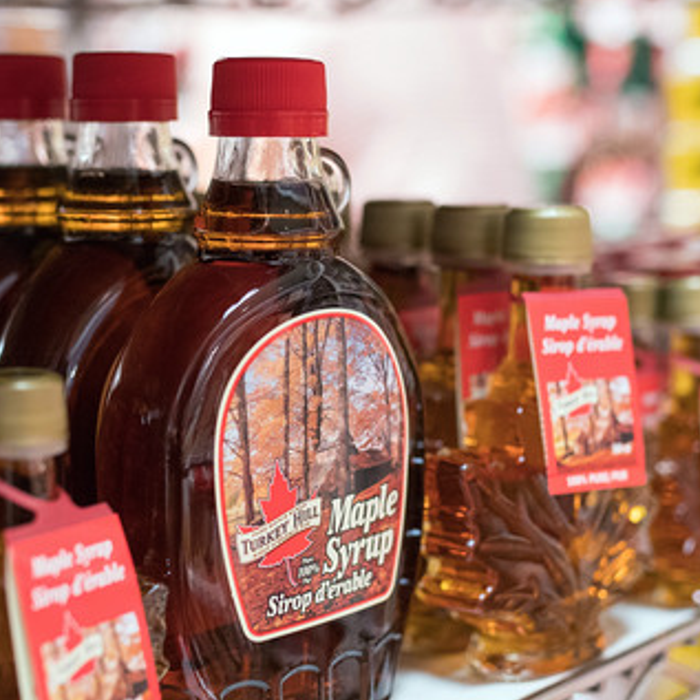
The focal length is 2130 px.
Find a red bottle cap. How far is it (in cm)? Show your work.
Position in the image: (268, 98)
Opposite edges: (213, 98), (325, 98)
Span in the image = 325 - 213 = 112 px
Actual span: about 3.3 cm
Distance = focal length * actual span / span in the image = 2130 * 3.3 / 112 = 62.8 cm
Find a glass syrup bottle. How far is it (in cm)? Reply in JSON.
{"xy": [312, 471], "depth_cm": 64.7}
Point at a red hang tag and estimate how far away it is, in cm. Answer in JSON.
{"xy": [78, 639], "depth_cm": 58.2}
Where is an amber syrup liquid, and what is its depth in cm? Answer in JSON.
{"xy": [184, 506], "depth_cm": 62.8}
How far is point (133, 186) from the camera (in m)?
0.682
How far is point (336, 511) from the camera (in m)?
0.656
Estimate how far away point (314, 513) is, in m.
0.649
